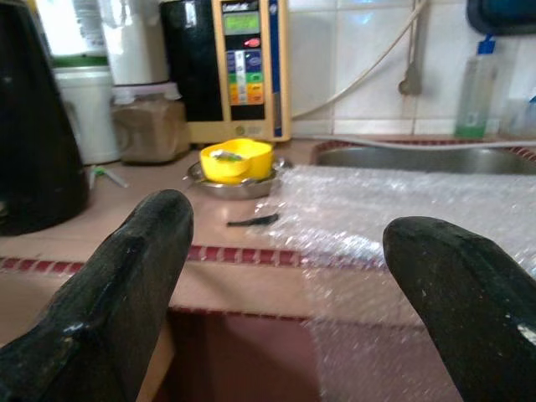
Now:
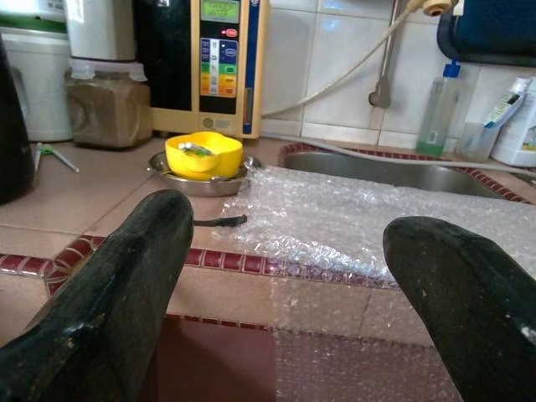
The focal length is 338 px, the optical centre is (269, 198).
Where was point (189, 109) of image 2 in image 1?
[221, 119]
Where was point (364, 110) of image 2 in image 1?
[395, 100]
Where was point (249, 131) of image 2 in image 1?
[280, 134]
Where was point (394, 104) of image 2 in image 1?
[426, 90]
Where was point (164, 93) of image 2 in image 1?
[197, 107]
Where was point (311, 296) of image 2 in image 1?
[345, 286]
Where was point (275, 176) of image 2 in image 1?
[303, 174]
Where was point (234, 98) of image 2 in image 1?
[262, 104]
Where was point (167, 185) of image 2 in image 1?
[205, 192]
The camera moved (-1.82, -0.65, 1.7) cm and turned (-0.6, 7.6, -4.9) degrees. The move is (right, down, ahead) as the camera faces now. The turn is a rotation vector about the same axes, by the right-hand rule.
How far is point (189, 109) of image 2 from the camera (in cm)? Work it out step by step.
In image 1: (221, 119)
Lens distortion: small
Without the rotation = (221, 119) rotated by (0.6, -7.6, 4.9) degrees = (181, 107)
Disparity in x = 181 - 189 = -8 px, too small to triangulate
Estimated depth ~ 65.7 cm
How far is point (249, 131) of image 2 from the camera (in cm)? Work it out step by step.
In image 1: (280, 134)
Lens distortion: small
Without the rotation = (280, 134) rotated by (0.6, -7.6, 4.9) degrees = (241, 129)
Disparity in x = 241 - 249 = -8 px, too small to triangulate
Estimated depth ~ 67.7 cm
